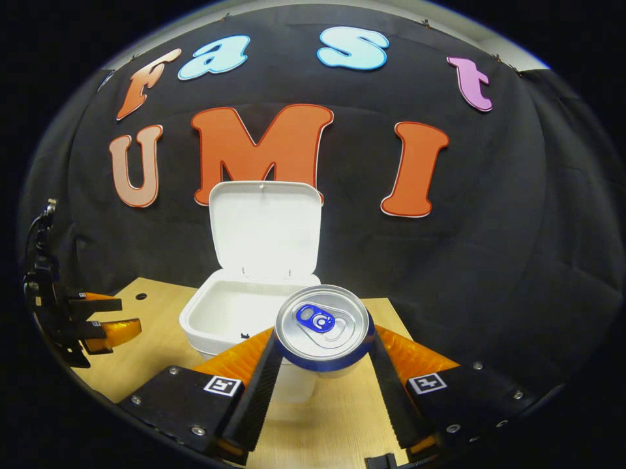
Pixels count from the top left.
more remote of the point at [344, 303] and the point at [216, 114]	The point at [216, 114].
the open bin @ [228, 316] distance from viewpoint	34.9 cm.
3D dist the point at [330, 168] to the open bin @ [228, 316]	41.6 cm.
